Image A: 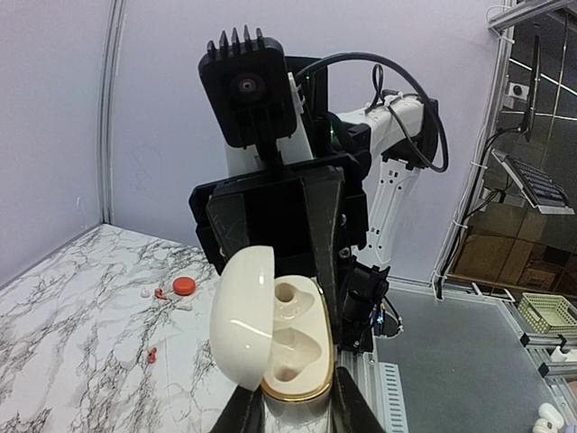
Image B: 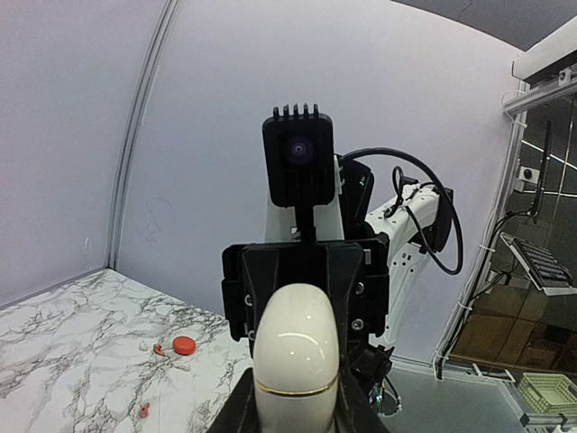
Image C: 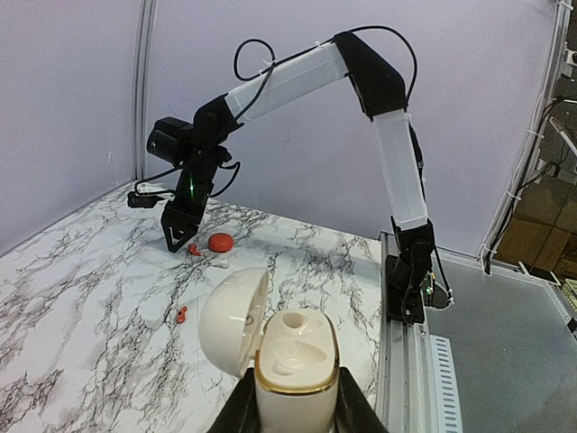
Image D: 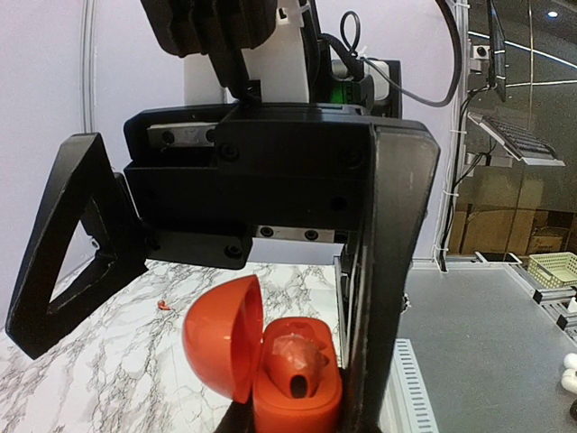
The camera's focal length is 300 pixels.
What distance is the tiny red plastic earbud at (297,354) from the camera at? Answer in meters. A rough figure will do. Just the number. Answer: 0.06
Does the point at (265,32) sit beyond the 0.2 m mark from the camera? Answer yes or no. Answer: no
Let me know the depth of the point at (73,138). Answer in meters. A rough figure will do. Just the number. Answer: 0.09
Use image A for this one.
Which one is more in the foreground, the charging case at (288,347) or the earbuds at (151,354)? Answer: charging case
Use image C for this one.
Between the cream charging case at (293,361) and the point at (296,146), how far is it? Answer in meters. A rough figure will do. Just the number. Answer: 0.68
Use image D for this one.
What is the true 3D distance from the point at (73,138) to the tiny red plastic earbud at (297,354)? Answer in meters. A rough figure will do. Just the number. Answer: 0.11
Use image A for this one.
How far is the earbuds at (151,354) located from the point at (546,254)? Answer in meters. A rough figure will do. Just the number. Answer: 3.43
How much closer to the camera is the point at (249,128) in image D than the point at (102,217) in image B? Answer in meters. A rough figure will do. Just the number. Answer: 0.69
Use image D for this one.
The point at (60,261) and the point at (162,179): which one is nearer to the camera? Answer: point at (60,261)
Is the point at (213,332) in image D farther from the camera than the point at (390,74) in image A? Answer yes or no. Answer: no
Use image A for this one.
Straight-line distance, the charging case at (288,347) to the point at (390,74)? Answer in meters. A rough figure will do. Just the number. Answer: 0.69
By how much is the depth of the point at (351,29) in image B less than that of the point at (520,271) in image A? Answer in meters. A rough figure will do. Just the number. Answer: 1.79
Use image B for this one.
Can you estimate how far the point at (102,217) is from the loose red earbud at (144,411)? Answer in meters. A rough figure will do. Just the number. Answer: 0.61
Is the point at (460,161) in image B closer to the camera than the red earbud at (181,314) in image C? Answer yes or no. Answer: no
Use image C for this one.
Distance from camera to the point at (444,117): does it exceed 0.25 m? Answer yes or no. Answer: yes
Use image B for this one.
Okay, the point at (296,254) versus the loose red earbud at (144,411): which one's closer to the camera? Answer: point at (296,254)
